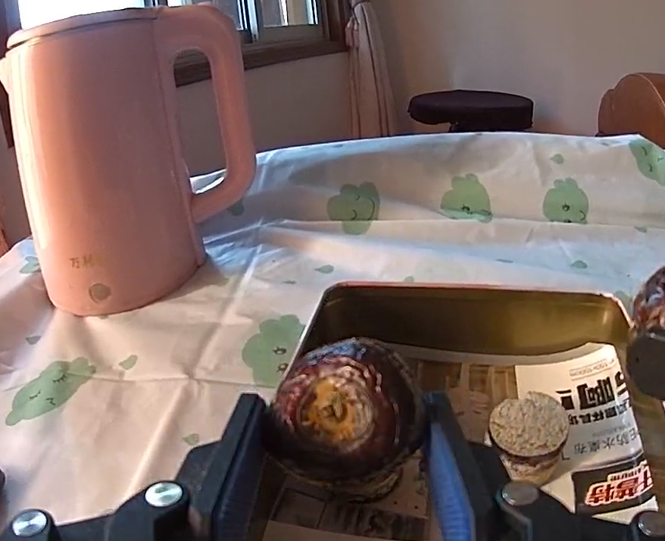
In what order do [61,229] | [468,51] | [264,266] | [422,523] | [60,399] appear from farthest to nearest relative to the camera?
1. [468,51]
2. [264,266]
3. [61,229]
4. [60,399]
5. [422,523]

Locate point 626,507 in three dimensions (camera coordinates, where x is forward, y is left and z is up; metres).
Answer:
(0.137, -0.115, -0.092)

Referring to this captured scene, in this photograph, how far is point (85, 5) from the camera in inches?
39.06

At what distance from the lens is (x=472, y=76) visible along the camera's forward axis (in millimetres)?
2301

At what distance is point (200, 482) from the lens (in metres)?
0.08

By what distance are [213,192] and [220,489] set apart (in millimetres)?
301

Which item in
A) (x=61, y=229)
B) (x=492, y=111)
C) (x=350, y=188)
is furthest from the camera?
(x=492, y=111)

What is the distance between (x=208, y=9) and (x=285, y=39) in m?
1.77

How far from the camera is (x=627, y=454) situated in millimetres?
156

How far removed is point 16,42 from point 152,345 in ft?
0.76

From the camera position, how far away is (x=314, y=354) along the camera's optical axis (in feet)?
0.38

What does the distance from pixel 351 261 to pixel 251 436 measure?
0.24 m

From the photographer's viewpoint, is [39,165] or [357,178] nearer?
[39,165]

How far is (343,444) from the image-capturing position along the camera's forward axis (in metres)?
0.10

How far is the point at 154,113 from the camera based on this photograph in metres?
0.29

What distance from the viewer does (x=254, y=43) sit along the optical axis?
165.5cm

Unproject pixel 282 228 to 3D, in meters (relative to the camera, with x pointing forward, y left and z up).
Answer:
(0.383, 0.042, 0.035)

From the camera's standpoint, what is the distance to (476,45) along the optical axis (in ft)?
7.24

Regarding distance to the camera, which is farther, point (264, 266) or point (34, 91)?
point (264, 266)

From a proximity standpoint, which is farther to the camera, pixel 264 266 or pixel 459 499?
pixel 264 266

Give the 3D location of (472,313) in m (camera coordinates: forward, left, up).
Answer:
(0.223, -0.070, -0.021)

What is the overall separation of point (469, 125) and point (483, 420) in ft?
6.44

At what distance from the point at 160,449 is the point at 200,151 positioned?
132.3 cm
